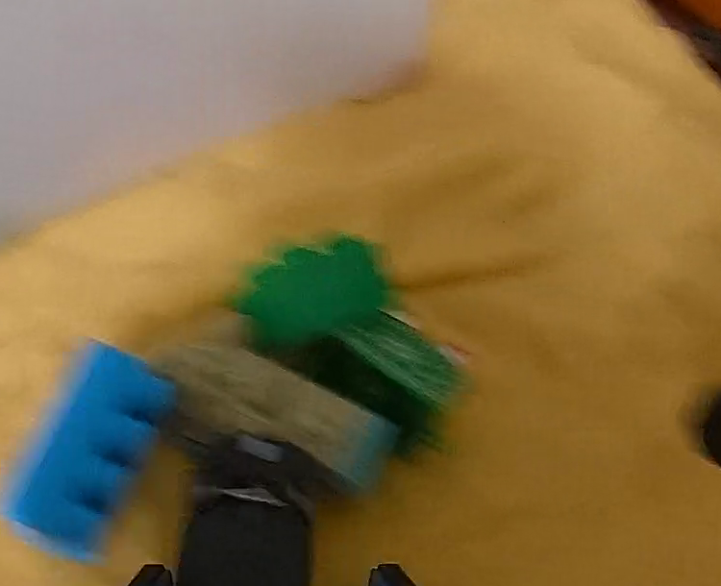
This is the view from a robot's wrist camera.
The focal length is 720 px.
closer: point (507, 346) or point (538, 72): point (507, 346)
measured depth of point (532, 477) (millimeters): 177
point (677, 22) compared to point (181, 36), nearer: point (181, 36)
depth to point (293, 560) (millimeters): 143
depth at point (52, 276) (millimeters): 201
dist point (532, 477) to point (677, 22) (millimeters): 316
